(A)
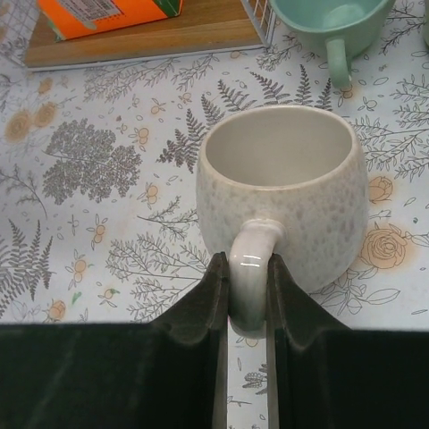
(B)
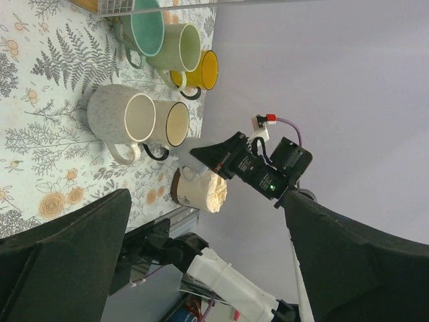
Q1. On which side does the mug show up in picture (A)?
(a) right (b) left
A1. a

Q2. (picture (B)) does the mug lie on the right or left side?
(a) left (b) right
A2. a

